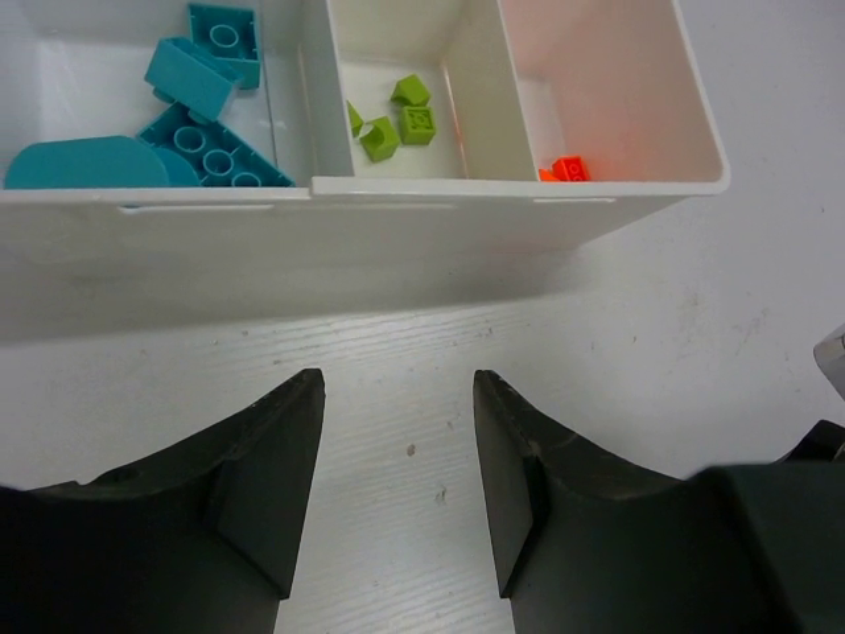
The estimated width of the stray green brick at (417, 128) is 2.0cm.
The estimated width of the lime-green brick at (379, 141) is 1.8cm.
